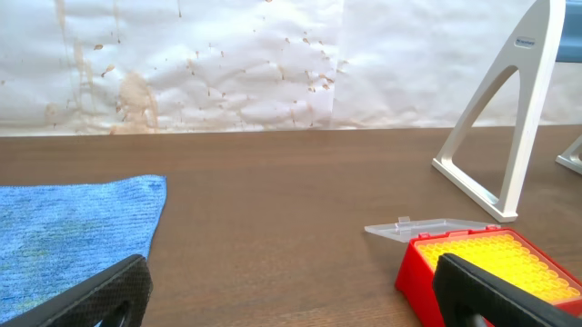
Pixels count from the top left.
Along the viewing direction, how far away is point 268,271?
About 31.0 centimeters
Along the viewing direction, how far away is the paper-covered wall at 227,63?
About 55.7 centimeters
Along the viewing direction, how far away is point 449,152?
About 51.3 centimeters
